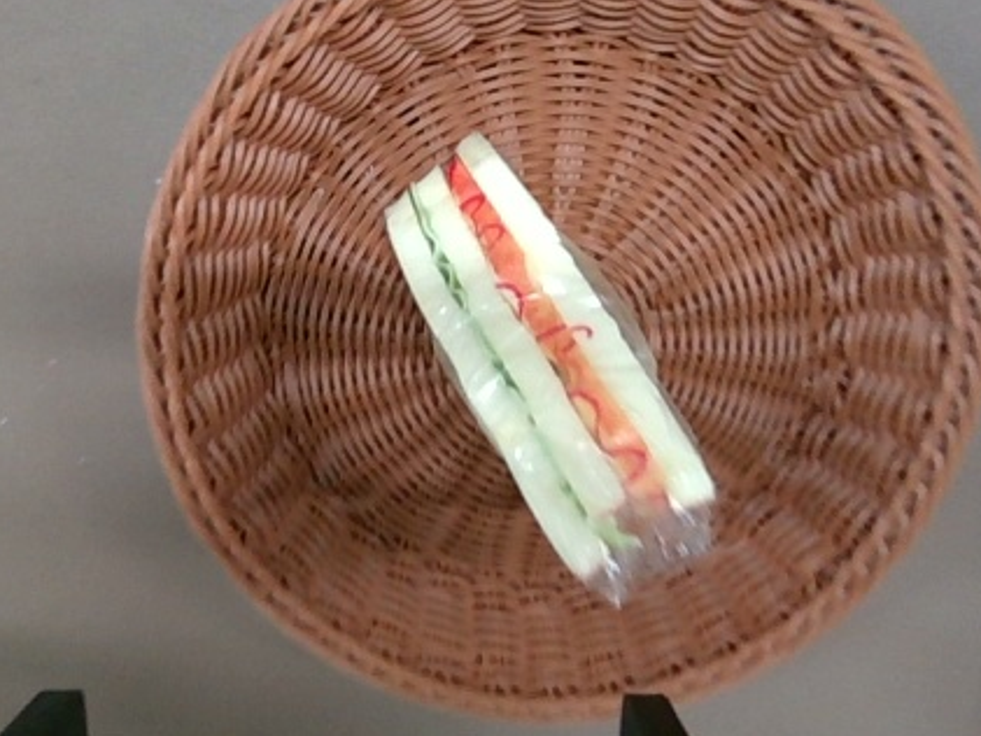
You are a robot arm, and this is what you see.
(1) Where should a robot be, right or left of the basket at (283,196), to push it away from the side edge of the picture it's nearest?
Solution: Left
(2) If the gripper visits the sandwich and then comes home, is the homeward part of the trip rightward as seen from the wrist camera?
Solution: No
